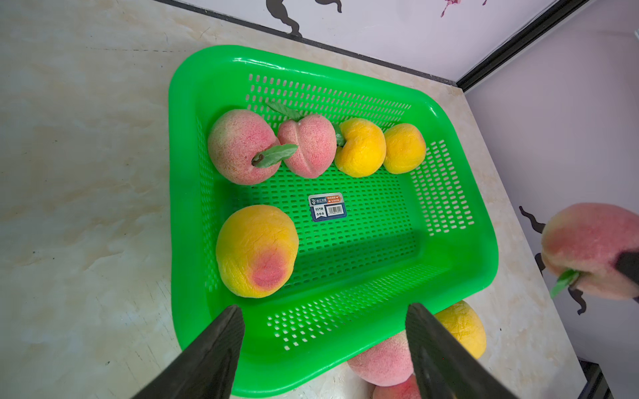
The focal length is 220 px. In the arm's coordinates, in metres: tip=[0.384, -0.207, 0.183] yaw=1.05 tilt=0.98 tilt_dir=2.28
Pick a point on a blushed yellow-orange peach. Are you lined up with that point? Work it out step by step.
Blushed yellow-orange peach: at (258, 240)
Spot straight below the gripper: (251, 309)
Gap right in the picture ≈ -0.014 m, after correcting for the viewing angle (in raw pixels, the point is right of the landing spot)
Gap up in the picture ≈ 0.047 m
Picture right, in the arm's axes = (cos(yaw), sin(yaw)) = (cos(1.05), sin(1.05)) = (0.498, 0.867)
Picture up, in the arm's axes = (-sin(yaw), cos(yaw)) = (-0.867, 0.498)
Move = gap right × picture right + gap up × picture up = -0.014 × (0.498, 0.867) + 0.047 × (-0.867, 0.498) = (-0.048, 0.011) m
New position = tip + move = (0.384, -0.207) + (-0.048, 0.011) = (0.336, -0.196) m
Length of the move = √((-0.048)² + 0.011²) = 0.049 m
Lined up (within 0.02 m)? 0.049 ≥ 0.02, so no
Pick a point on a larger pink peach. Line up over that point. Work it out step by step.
Larger pink peach: at (243, 135)
Spot straight below the gripper: (251, 309)
Gap right in the picture ≈ -0.038 m
Gap up in the picture ≈ 0.135 m
Picture right, in the arm's axes = (cos(yaw), sin(yaw)) = (cos(1.05), sin(1.05)) = (0.498, 0.867)
Picture up, in the arm's axes = (-sin(yaw), cos(yaw)) = (-0.867, 0.498)
Move = gap right × picture right + gap up × picture up = -0.038 × (0.498, 0.867) + 0.135 × (-0.867, 0.498) = (-0.136, 0.034) m
New position = tip + move = (0.384, -0.207) + (-0.136, 0.034) = (0.248, -0.173) m
Length of the move = √((-0.136)² + 0.034²) = 0.140 m
Already lined up (within 0.02 m)? 0.140 ≥ 0.02, so no
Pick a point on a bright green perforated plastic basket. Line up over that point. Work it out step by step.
Bright green perforated plastic basket: at (411, 248)
Spot straight below the gripper: (251, 309)
Gap right in the picture ≈ 0.240 m
Gap up in the picture ≈ 0.078 m
Picture right, in the arm's axes = (cos(yaw), sin(yaw)) = (cos(1.05), sin(1.05)) = (0.498, 0.867)
Picture up, in the arm's axes = (-sin(yaw), cos(yaw)) = (-0.867, 0.498)
Move = gap right × picture right + gap up × picture up = 0.240 × (0.498, 0.867) + 0.078 × (-0.867, 0.498) = (0.052, 0.247) m
New position = tip + move = (0.384, -0.207) + (0.052, 0.247) = (0.436, 0.040) m
Length of the move = √(0.052² + 0.247²) = 0.252 m
Already lined up (within 0.02 m)? 0.252 ≥ 0.02, so no
